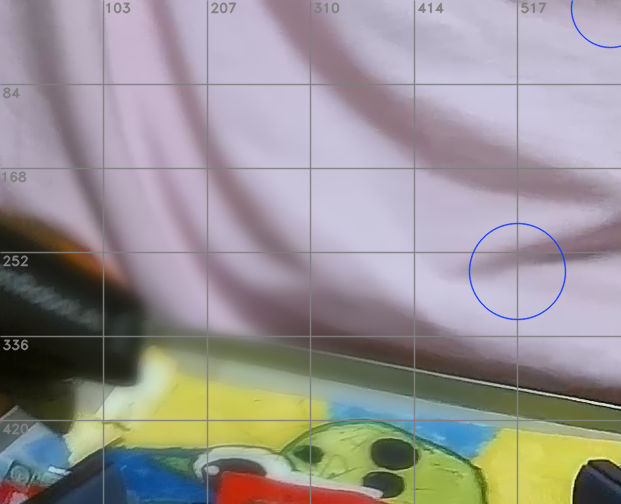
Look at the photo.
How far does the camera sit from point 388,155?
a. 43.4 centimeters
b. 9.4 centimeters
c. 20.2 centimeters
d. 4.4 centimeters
a. 43.4 centimeters
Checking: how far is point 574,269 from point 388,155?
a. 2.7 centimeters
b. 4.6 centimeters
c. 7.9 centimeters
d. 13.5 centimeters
d. 13.5 centimeters
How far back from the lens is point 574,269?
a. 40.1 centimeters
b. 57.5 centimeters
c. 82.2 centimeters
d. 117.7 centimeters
a. 40.1 centimeters
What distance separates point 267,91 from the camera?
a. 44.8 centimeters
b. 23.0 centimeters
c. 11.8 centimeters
a. 44.8 centimeters
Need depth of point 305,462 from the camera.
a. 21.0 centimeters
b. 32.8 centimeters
b. 32.8 centimeters
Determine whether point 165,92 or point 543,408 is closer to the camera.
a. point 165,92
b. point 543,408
b. point 543,408
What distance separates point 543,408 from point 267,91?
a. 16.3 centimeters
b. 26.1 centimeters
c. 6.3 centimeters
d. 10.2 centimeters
b. 26.1 centimeters
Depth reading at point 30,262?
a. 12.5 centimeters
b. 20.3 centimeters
a. 12.5 centimeters
